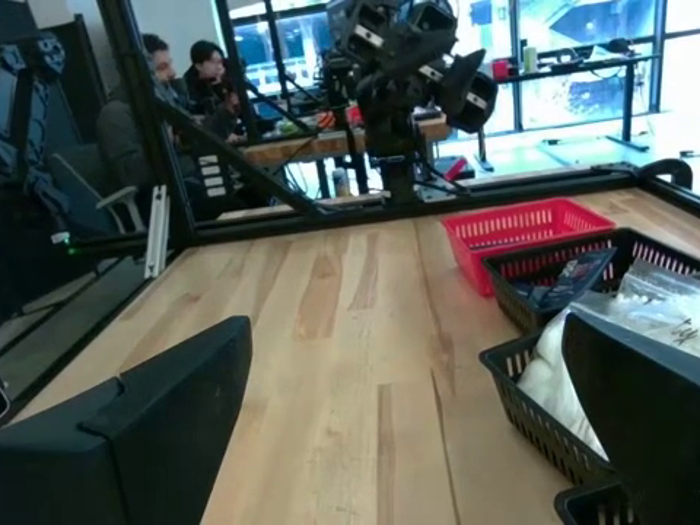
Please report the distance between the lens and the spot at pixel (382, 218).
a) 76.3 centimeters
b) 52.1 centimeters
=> a
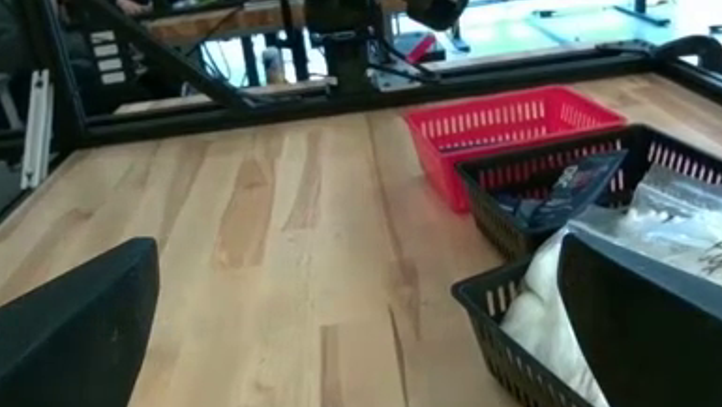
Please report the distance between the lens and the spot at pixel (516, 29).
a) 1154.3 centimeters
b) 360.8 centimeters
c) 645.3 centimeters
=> b
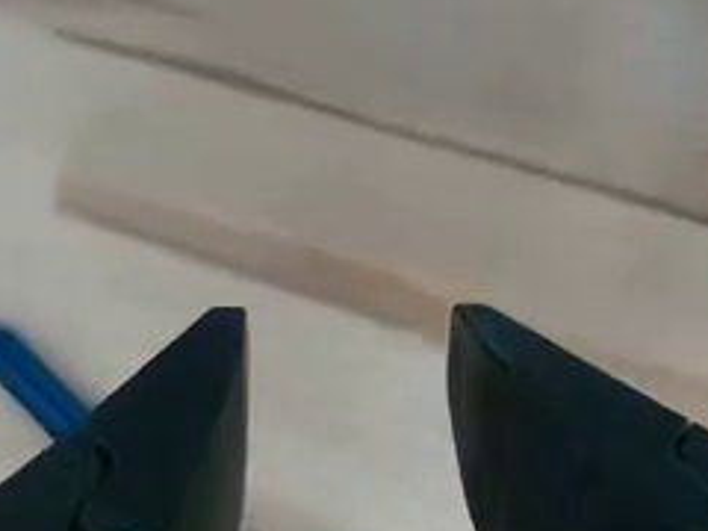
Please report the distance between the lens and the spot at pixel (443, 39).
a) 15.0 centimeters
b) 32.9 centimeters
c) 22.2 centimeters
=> c
